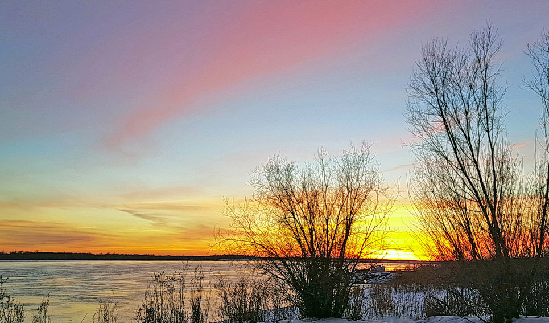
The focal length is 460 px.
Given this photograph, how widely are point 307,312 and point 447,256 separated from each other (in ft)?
14.1

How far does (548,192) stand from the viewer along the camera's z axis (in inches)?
356

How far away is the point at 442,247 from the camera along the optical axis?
31.0ft

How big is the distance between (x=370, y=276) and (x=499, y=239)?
4688 mm

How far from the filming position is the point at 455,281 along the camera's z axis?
965 cm

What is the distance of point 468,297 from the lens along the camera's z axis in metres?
10.5

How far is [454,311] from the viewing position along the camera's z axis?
37.0 feet

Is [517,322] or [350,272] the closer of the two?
[517,322]

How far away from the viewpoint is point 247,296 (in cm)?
1333

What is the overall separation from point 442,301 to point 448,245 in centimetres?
231

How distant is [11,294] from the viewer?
79.3 feet

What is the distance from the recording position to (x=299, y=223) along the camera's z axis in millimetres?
12345

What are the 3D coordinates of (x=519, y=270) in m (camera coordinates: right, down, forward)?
(4.72, 2.09, 8.65)

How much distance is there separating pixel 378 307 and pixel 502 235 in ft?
24.1

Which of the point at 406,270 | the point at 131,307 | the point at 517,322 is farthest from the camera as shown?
the point at 406,270

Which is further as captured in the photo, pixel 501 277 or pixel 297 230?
pixel 297 230

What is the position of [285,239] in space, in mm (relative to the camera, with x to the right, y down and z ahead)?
(314, 2097, 12308)

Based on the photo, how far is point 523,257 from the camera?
8.75 metres

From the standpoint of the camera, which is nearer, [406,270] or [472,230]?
[472,230]

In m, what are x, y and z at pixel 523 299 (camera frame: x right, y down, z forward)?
(4.81, 2.67, 8.71)

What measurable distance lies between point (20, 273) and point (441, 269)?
47.0 m

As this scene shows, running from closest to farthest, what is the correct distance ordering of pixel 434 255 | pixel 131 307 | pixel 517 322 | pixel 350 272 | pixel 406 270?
pixel 517 322, pixel 434 255, pixel 350 272, pixel 131 307, pixel 406 270

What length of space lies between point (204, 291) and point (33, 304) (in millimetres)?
8807
